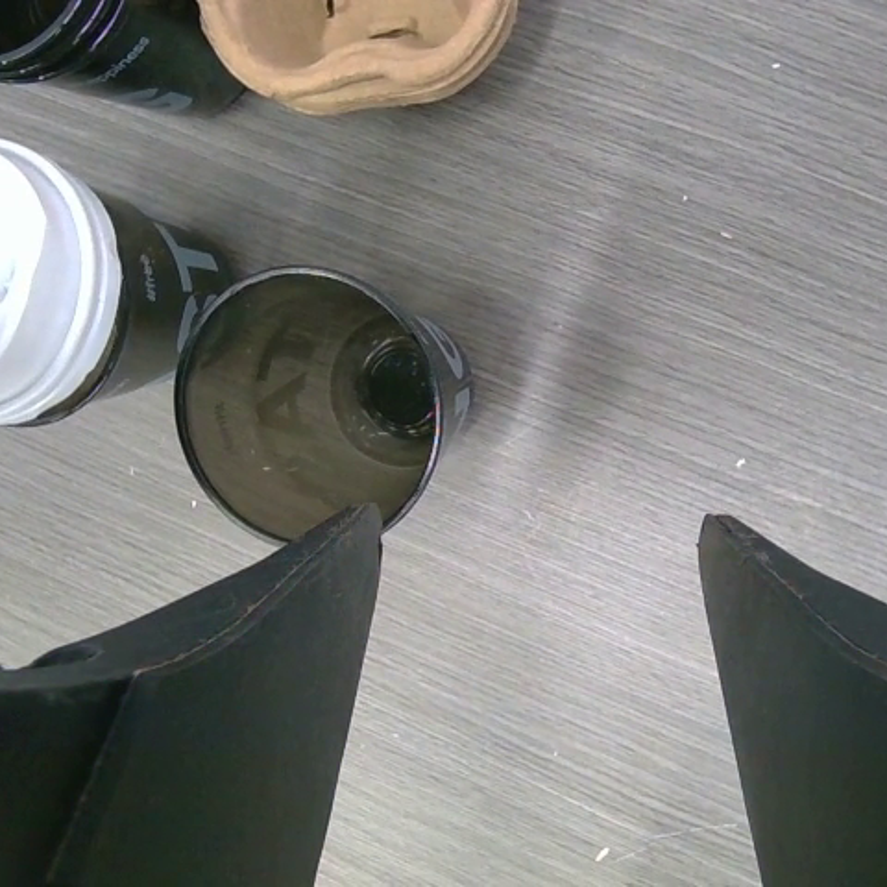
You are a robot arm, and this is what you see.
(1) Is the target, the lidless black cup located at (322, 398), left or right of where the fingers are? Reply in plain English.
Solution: To reach the lidless black cup located at (322, 398), the hand has to go left.
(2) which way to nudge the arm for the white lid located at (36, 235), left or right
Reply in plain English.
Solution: To line up with the white lid located at (36, 235), the gripper must shift left.
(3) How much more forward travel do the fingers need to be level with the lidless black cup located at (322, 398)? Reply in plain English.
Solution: In the pointing direction, the distance still to close between the jaws and the lidless black cup located at (322, 398) is 126 mm.
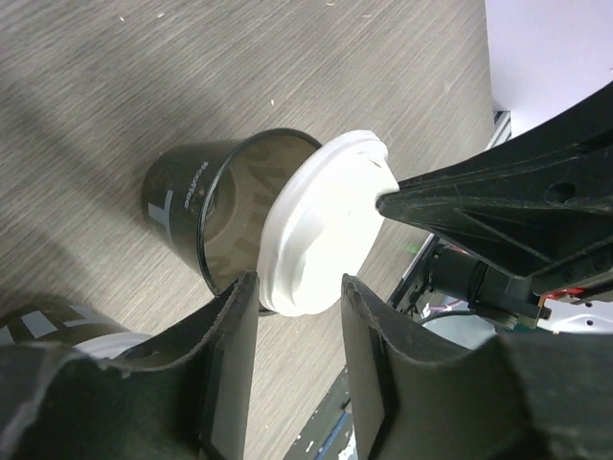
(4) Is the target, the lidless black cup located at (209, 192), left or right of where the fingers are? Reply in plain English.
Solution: To reach the lidless black cup located at (209, 192), the hand has to go left.
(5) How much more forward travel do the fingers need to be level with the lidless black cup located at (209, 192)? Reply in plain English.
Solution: In the pointing direction, the distance still to close between the jaws and the lidless black cup located at (209, 192) is 31 mm.
